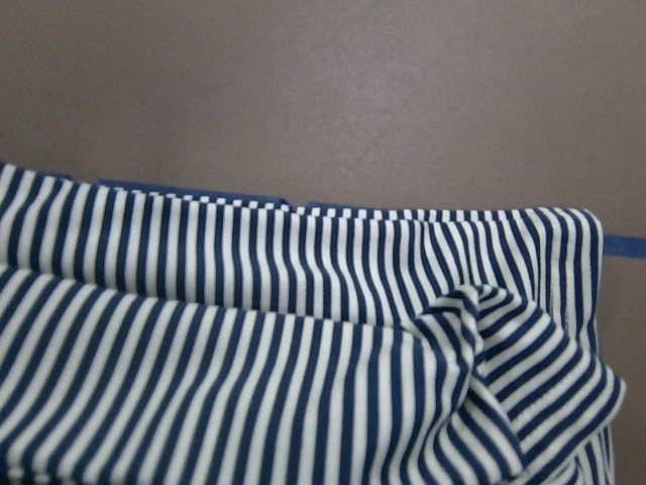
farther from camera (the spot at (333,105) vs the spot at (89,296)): The spot at (333,105).
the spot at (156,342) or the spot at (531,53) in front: The spot at (156,342).
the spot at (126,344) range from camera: 0.141 m.
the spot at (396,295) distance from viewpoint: 0.172 m.
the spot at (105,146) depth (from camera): 0.177 m.
